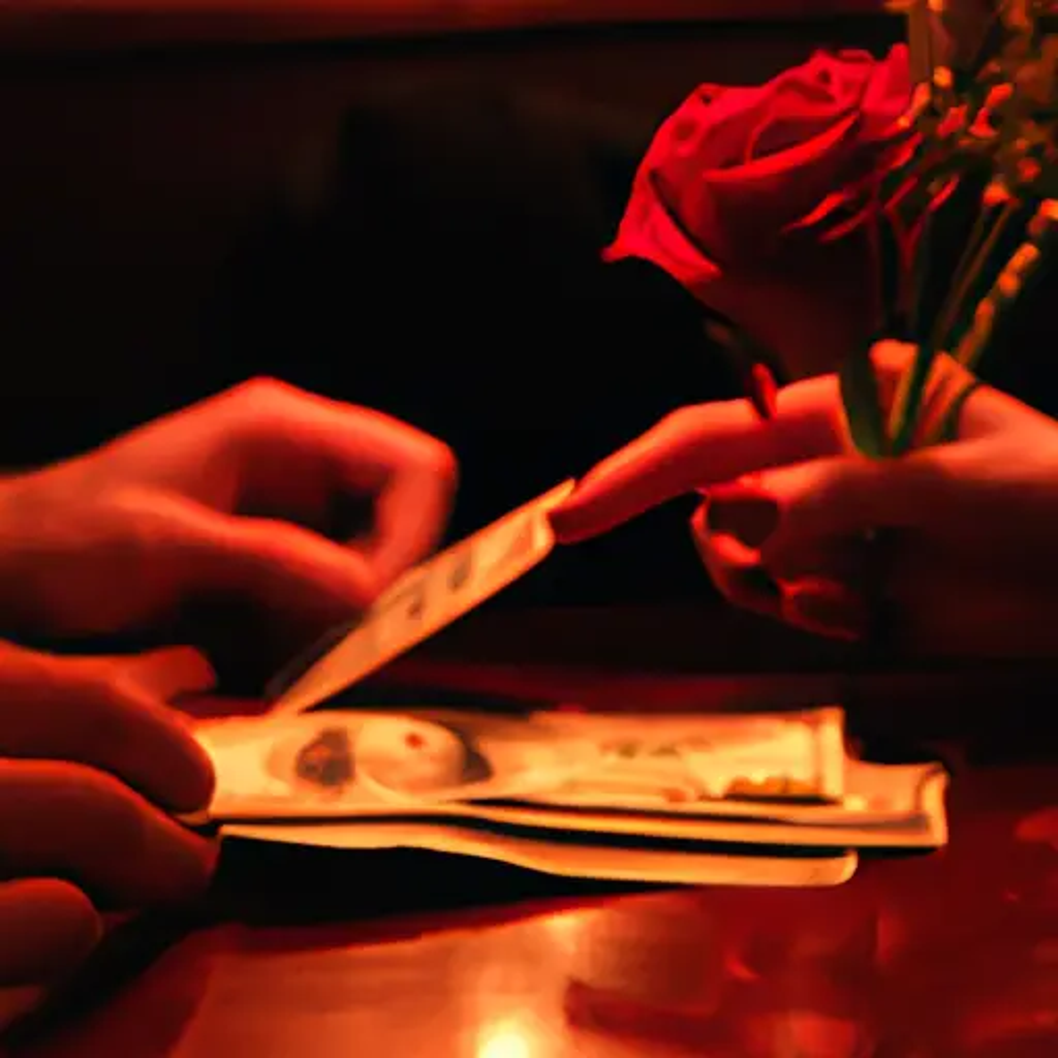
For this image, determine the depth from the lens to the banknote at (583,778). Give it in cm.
45.4
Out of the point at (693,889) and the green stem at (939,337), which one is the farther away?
green stem at (939,337)
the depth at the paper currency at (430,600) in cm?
48.7
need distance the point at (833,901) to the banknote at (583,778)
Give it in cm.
6.2
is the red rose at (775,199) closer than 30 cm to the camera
Nope
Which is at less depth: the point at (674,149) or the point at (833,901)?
point at (833,901)
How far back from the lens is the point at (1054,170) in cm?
46.7
